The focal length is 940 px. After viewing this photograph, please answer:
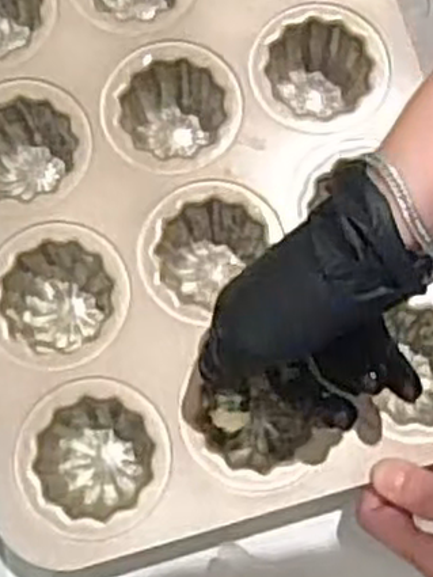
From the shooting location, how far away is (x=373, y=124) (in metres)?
0.467

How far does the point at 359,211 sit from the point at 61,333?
0.717 ft

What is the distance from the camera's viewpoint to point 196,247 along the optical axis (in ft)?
1.660

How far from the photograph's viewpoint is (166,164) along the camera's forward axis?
1.529ft

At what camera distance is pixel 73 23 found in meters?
0.481

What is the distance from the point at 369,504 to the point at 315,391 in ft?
0.216

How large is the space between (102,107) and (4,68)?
5.5 cm

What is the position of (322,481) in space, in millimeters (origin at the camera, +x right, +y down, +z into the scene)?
(49, 87, 440)

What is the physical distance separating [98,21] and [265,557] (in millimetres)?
283

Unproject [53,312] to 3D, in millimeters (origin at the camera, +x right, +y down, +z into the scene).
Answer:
(-86, 12, 505)

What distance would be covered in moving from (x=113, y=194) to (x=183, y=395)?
0.104m

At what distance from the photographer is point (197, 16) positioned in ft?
1.581

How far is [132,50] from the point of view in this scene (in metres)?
0.478

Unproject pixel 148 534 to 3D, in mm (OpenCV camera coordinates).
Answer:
(-30, 110, 440)

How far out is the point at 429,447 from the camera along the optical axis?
1.445 ft

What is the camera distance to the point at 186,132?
0.521 m

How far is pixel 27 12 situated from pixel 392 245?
0.975 feet

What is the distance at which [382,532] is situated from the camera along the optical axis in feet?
1.437
